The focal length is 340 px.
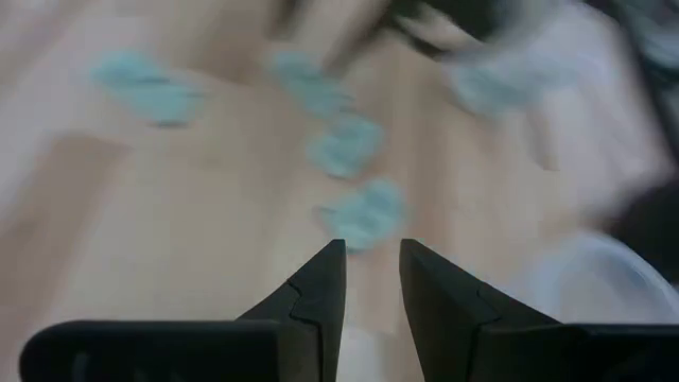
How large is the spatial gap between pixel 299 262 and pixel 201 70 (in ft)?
0.507

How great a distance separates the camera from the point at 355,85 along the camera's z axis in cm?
29.3

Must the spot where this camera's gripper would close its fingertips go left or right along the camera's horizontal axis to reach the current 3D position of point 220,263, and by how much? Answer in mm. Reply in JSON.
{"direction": "left", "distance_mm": 79}

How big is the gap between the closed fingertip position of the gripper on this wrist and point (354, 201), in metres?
0.134

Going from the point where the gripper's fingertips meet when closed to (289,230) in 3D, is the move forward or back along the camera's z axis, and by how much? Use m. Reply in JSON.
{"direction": "forward", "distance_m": 0.108}

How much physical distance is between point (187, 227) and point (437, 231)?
0.171m

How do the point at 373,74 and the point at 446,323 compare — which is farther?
the point at 373,74

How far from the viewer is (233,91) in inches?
9.75

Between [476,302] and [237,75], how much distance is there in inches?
9.48

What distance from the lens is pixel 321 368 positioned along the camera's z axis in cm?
6.2

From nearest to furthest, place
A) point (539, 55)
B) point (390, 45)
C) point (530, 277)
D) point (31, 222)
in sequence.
1. point (31, 222)
2. point (530, 277)
3. point (390, 45)
4. point (539, 55)

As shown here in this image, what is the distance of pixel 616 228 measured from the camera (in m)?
0.301

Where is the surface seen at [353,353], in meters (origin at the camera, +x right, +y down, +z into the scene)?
(0.007, 0.093, 0.199)

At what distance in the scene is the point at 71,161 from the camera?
0.191 meters

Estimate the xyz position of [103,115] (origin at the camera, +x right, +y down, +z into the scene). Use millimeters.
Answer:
(-145, -48, 208)

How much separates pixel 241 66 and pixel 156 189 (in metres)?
0.116

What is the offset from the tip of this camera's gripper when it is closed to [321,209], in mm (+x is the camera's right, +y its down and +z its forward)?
(-23, -8, 122)

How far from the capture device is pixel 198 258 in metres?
0.192

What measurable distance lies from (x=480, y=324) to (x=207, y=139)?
0.682 feet

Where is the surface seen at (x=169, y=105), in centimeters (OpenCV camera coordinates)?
(-11.3, -5.8, 22.6)

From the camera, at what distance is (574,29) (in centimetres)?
49.8

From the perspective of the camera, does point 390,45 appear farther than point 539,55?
No

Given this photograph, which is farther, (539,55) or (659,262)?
(539,55)

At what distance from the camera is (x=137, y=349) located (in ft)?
0.119

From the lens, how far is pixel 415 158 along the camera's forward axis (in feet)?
0.921

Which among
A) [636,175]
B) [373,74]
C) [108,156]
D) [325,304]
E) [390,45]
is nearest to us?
[325,304]

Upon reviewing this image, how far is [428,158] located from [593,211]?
18.6 centimetres
